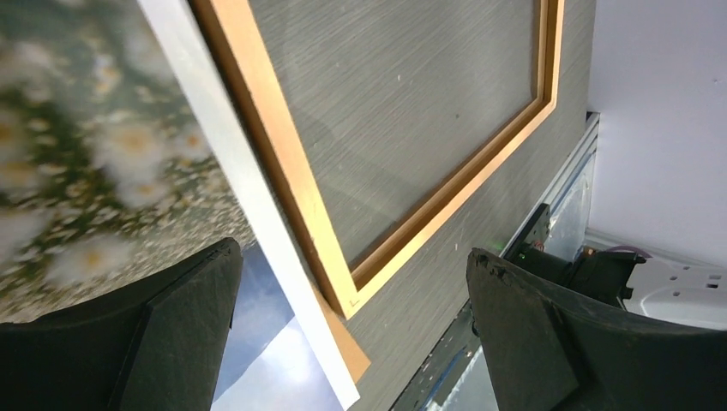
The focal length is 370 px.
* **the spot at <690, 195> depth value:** 59.9cm
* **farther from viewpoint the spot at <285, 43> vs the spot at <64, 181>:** The spot at <285, 43>
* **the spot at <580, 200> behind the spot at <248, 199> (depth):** 47.5cm
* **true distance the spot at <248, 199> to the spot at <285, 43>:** 7.9cm
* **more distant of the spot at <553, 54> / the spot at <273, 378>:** The spot at <553, 54>
